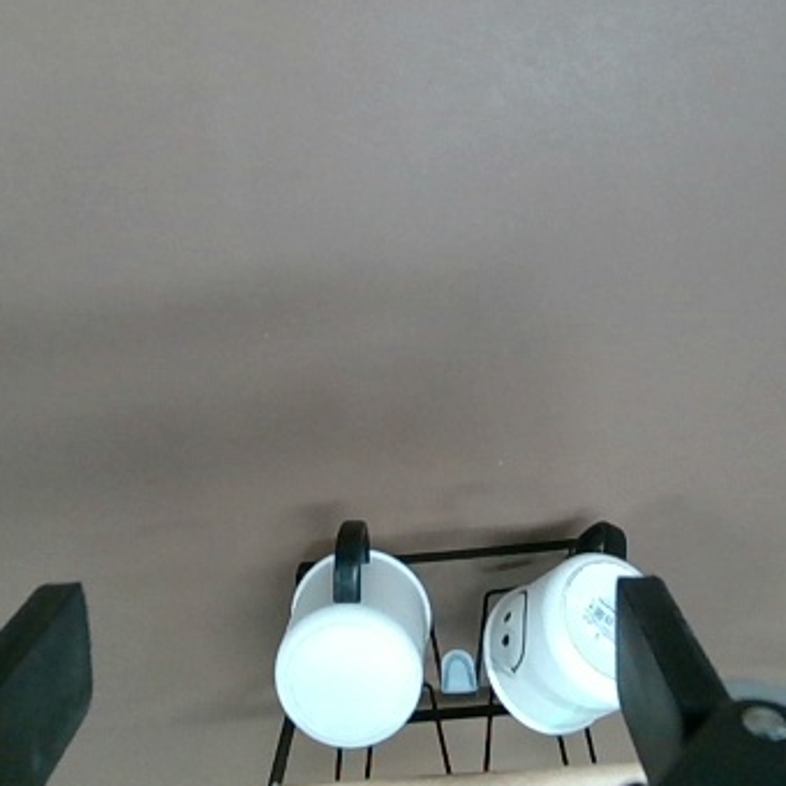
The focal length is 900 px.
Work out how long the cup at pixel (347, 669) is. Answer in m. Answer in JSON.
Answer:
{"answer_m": 0.121}
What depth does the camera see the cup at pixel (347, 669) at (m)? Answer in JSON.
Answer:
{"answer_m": 0.527}
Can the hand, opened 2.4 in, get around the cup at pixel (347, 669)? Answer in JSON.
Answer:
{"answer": false}
